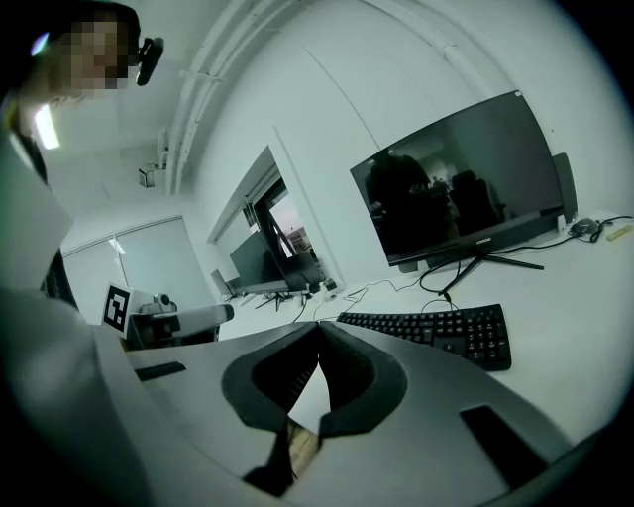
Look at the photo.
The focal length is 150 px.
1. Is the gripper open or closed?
Closed, with its tips together
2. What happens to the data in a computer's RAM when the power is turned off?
It is normally lost, because RAM needs power to hold data.
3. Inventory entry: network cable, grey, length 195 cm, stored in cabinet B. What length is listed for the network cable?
195 cm
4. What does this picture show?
A wide-angle view from a gripper shows a white desk with computer equipment on it in a pale room, with a person at the left edge.
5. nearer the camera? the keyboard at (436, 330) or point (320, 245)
keyboard at (436, 330)
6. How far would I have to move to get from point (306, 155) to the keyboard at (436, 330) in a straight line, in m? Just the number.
0.944
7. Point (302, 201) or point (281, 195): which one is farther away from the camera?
point (281, 195)
